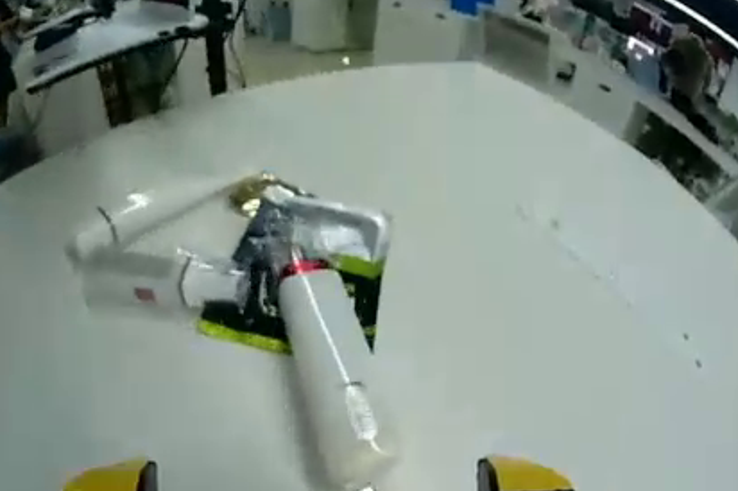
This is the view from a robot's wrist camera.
- Planning a pinch grasp on the white tube at column 326, row 335: how wide is it?
- about 3.8 centimeters
